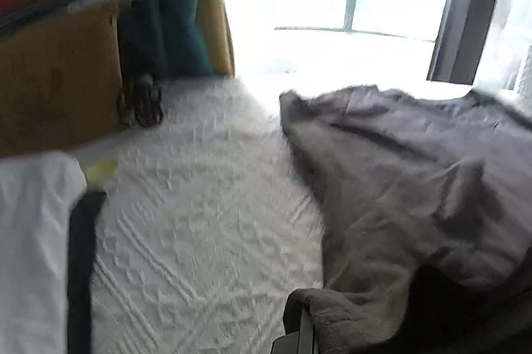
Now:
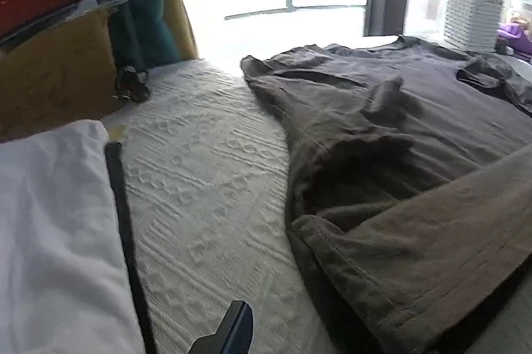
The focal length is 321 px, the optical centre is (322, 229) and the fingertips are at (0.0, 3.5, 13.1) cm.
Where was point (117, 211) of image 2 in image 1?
[67, 330]
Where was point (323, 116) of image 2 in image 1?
[379, 214]
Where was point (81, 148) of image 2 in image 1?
[39, 207]
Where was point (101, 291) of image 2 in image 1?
out of view
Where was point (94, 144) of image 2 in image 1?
[56, 206]
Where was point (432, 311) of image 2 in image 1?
out of view
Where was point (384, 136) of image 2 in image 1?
[459, 264]
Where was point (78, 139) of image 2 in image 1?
[40, 191]
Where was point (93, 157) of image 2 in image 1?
[50, 228]
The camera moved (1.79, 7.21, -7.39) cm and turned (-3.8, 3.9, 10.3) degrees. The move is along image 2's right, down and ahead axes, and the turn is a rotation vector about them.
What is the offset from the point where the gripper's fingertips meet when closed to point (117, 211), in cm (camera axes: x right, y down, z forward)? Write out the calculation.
Same point in image 1: (67, 330)
Lens distortion: too large to triangulate
Depth ≈ 18.1 cm
Right of the camera ≈ -13.6 cm
Down from the camera ≈ -1.2 cm
From the fingertips = (right, down, depth) − fingertips = (-13.6, -1.2, 18.1) − (0.0, 3.5, 13.1) = (-13.6, -4.7, 5.0) cm
Between the fingers? no
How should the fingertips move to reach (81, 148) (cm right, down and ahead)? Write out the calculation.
Same point in image 1: (39, 207)
Lens distortion: too large to triangulate
Depth ≈ 19.1 cm
Right of the camera ≈ -18.8 cm
Down from the camera ≈ -6.3 cm
From the fingertips = (right, down, depth) − fingertips = (-18.8, -6.3, 19.1) − (0.0, 3.5, 13.1) = (-18.8, -9.8, 6.0) cm
Between the fingers? no
